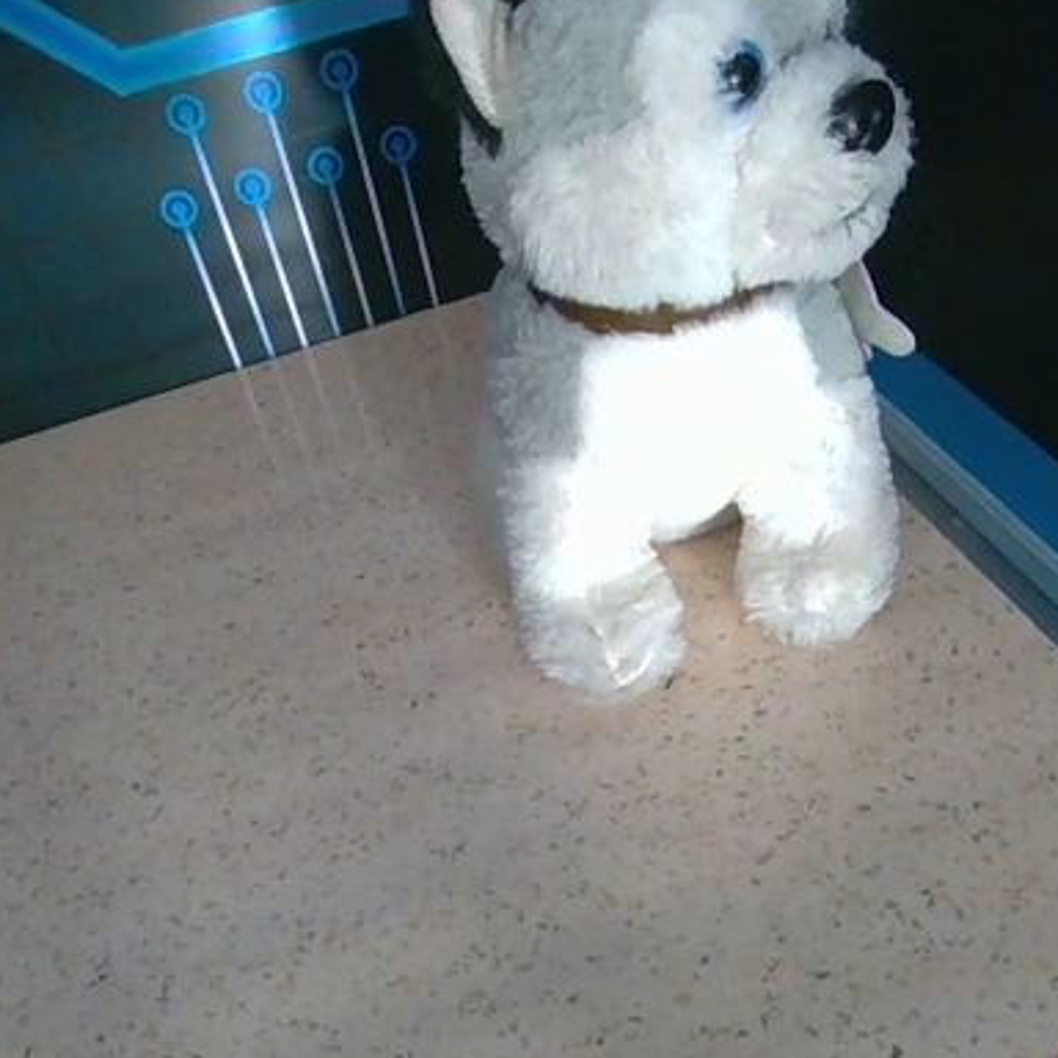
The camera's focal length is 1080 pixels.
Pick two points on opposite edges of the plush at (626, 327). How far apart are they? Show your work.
Real size ≈ 11.1 cm
Edge pixels: (488, 345), (873, 295)
Size in pixels = √((873 - 488)² + (345 - 295)²) = 388 px
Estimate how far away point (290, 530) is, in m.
0.460
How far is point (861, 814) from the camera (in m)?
0.311
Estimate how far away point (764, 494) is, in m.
0.335
